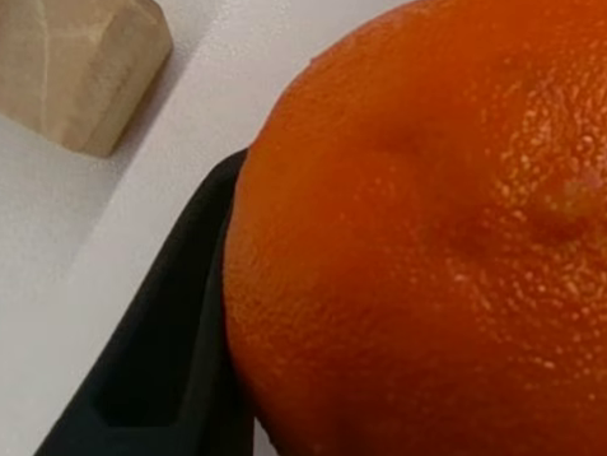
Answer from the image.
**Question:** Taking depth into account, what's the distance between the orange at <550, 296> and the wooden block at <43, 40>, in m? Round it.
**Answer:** 0.09 m

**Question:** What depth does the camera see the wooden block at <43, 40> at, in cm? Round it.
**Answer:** 12 cm

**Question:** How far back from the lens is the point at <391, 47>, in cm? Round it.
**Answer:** 8 cm

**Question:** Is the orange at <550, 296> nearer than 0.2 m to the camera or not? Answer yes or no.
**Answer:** yes

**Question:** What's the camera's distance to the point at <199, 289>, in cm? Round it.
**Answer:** 10 cm

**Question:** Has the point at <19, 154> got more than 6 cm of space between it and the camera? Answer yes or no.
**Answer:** yes

